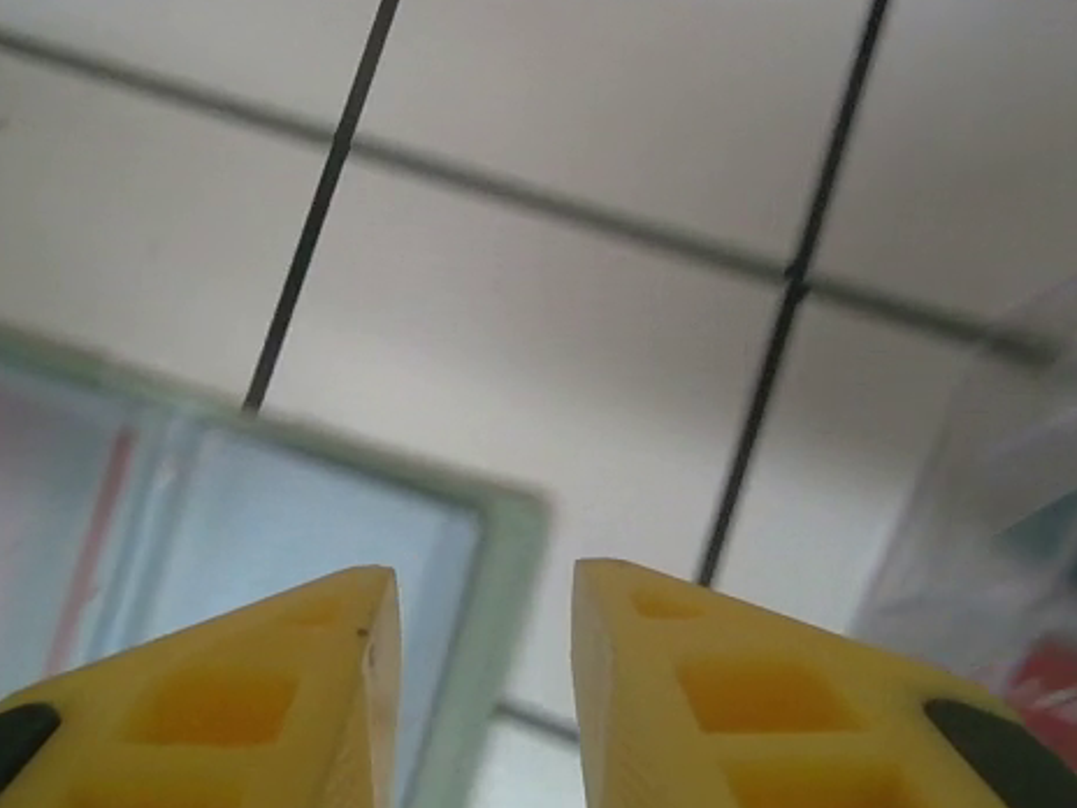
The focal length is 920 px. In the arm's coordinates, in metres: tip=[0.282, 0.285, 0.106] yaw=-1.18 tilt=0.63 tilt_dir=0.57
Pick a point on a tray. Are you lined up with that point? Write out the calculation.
Tray: pixel (1073, 493)
Going straight down, the gripper lands at: (548, 512)
Error right in the picture ~ 0.083 m
Error up in the picture ~ 0.005 m
Picture right, in the arm's axes = (cos(yaw), sin(yaw)) = (cos(-1.18), sin(-1.18)) = (0.381, -0.925)
Picture up, in the arm's axes = (-sin(yaw), cos(yaw)) = (0.925, 0.381)
Move = error right * picture right + error up * picture up = 0.083 * (0.381, -0.925) + 0.005 * (0.925, 0.381) = (0.036, -0.075) m
Goal = tip + move = (0.282, 0.285) + (0.036, -0.075) = (0.318, 0.210) m
Length of the move = sqrt(0.036**2 + (-0.075)**2) = 0.083 m
Lined up (within 0.02 m)? 0.083 >= 0.02, so no
